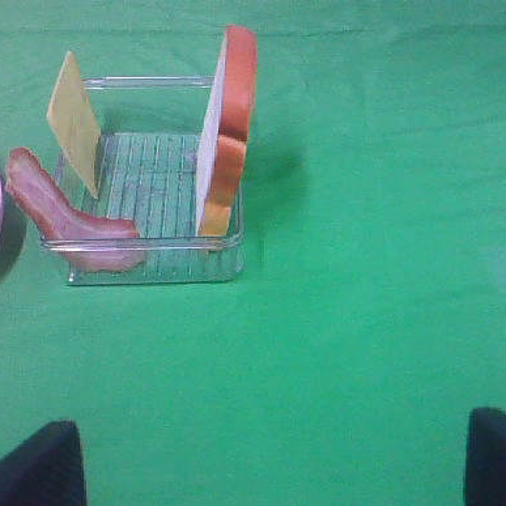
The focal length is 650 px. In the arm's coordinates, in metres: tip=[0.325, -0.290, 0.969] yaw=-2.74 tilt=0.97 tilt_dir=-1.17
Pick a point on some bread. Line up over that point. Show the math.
Bread: pixel (222, 144)
Where the gripper would land: below the picture
Gap right in the picture ~ -0.022 m
Gap up in the picture ~ 0.268 m
Picture right, in the arm's axes = (cos(yaw), sin(yaw)) = (cos(-2.74), sin(-2.74)) = (-0.920, -0.391)
Picture up, in the arm's axes = (-sin(yaw), cos(yaw)) = (0.391, -0.920)
Move = gap right * picture right + gap up * picture up = -0.022 * (-0.920, -0.391) + 0.268 * (0.391, -0.920) = (0.125, -0.238) m
Goal = tip + move = (0.325, -0.290) + (0.125, -0.238) = (0.450, -0.528) m
Distance to move = sqrt(0.125**2 + (-0.238)**2) = 0.269 m
Already lined up (within 0.02 m)? 0.269 >= 0.02, so no
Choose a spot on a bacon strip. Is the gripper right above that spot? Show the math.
Bacon strip: pixel (30, 186)
Where the gripper would land: below the picture
Gap right in the picture ~ -0.144 m
Gap up in the picture ~ 0.251 m
Picture right, in the arm's axes = (cos(yaw), sin(yaw)) = (cos(-2.74), sin(-2.74)) = (-0.920, -0.391)
Picture up, in the arm's axes = (-sin(yaw), cos(yaw)) = (0.391, -0.920)
Move = gap right * picture right + gap up * picture up = -0.144 * (-0.920, -0.391) + 0.251 * (0.391, -0.920) = (0.231, -0.175) m
Goal = tip + move = (0.325, -0.290) + (0.231, -0.175) = (0.556, -0.465) m
Distance to move = sqrt(0.231**2 + (-0.175)**2) = 0.290 m
Lined up (within 0.02 m)? 0.290 >= 0.02, so no
